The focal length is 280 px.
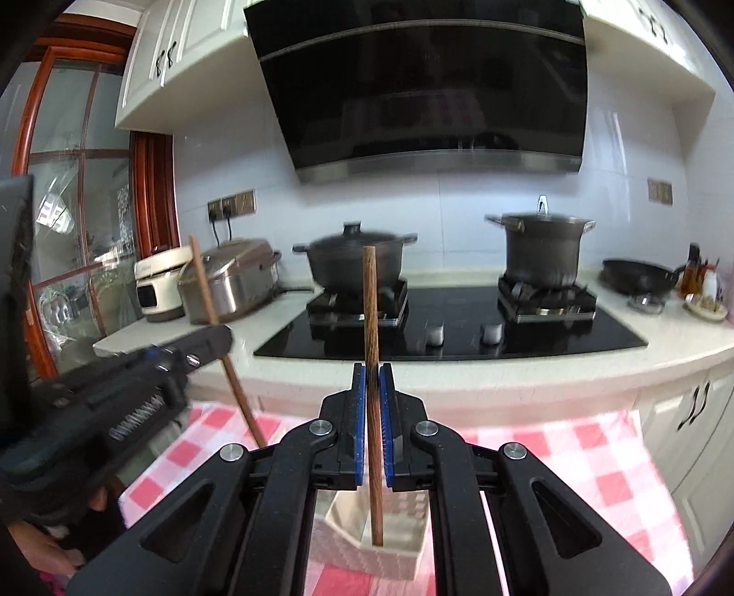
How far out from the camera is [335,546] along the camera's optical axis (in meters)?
0.17

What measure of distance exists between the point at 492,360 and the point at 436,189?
0.62m

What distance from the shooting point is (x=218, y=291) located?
70.0cm

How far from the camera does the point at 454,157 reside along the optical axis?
0.71 metres

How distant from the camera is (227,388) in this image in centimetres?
47.7

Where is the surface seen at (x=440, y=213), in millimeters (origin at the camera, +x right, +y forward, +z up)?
(232, 870, 290)

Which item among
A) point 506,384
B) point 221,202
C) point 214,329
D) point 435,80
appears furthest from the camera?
point 221,202

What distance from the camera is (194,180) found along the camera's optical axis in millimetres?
1016

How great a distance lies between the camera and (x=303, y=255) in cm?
101.7

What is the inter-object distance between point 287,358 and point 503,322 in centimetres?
44.8

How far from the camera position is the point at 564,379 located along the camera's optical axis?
1.113 ft

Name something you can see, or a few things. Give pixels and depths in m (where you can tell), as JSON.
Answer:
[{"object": "steel pot", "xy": [542, 246], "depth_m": 0.507}, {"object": "black range hood", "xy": [436, 82], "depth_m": 0.554}, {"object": "dark lidded pot", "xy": [356, 261]}]

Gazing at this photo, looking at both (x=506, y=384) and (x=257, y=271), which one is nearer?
(x=506, y=384)

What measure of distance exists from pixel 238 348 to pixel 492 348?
1.691 ft

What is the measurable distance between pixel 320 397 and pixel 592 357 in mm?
467

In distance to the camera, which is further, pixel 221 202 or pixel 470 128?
pixel 221 202

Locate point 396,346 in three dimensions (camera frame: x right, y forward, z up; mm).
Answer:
(51, 513, -80)

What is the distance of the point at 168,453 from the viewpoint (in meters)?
0.37
